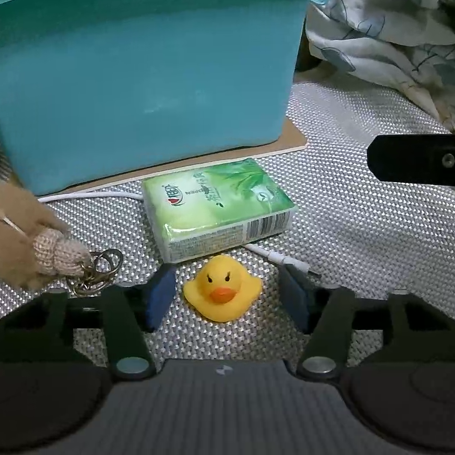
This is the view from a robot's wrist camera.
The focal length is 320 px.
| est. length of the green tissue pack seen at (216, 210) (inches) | 3.0 |
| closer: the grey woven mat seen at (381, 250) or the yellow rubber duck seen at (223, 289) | yellow rubber duck |
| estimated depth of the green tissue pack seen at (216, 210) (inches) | 6.5 |
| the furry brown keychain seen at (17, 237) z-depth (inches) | 5.3 |
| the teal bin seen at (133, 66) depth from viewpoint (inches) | 6.8 |
